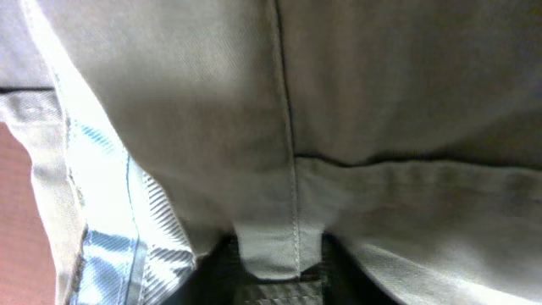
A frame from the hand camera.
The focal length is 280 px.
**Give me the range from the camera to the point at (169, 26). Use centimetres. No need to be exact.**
Roughly 8 centimetres.

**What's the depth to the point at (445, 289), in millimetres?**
Roughly 111 millimetres.

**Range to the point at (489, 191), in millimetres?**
Roughly 95 millimetres.

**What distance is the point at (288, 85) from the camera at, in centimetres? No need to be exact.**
Roughly 8 centimetres.

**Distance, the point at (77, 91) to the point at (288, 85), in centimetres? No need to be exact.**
Roughly 7 centimetres.

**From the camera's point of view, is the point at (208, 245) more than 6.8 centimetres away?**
Yep.

